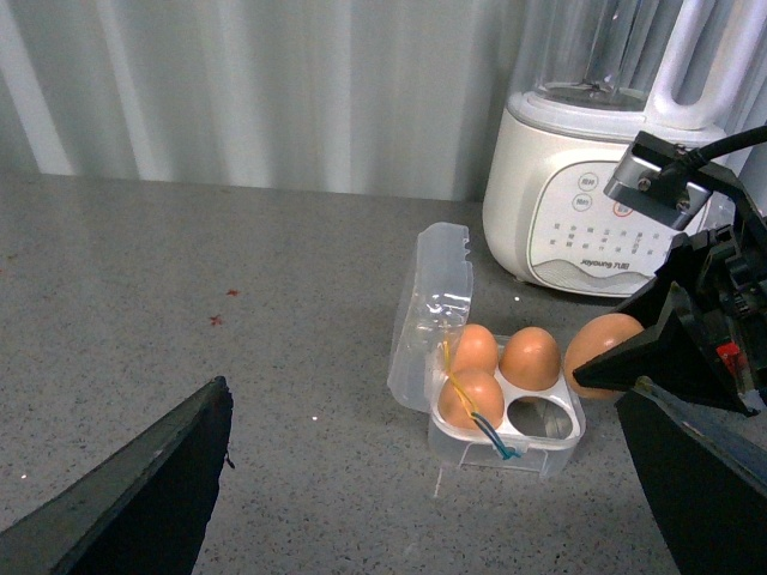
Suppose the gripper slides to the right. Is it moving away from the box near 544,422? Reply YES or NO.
NO.
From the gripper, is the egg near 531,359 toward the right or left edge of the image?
Right.
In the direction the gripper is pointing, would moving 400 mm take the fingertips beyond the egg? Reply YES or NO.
YES.
